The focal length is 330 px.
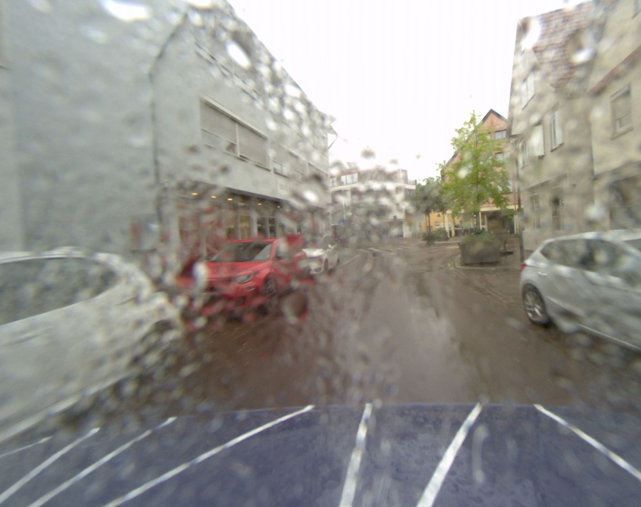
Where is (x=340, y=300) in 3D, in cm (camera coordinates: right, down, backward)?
(58, 120, -858)

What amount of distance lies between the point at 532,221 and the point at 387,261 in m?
8.29

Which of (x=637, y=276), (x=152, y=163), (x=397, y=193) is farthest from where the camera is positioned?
(x=397, y=193)

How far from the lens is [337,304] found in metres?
7.99

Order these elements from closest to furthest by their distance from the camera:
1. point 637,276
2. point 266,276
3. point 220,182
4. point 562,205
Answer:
point 637,276 → point 266,276 → point 220,182 → point 562,205

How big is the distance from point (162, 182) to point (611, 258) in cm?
1067

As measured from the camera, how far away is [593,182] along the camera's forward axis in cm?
980

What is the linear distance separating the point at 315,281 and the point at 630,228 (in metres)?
10.9

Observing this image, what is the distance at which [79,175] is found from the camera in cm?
1103

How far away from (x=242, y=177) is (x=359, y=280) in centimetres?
569

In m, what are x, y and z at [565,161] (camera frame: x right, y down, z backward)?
(9.62, -3.59, -11.41)

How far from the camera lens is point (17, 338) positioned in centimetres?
280

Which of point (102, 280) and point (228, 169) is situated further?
point (228, 169)

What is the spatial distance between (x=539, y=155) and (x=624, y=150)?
5.42 m

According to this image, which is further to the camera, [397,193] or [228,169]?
[397,193]

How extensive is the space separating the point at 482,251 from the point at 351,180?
4573 centimetres

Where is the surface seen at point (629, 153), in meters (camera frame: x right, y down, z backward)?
(8.96, -2.88, -8.16)

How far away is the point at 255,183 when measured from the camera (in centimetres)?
1339

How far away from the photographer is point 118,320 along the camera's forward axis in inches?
141

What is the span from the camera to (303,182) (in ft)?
63.7

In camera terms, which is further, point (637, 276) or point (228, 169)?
point (228, 169)

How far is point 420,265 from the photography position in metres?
15.5

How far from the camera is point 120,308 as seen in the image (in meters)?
3.66
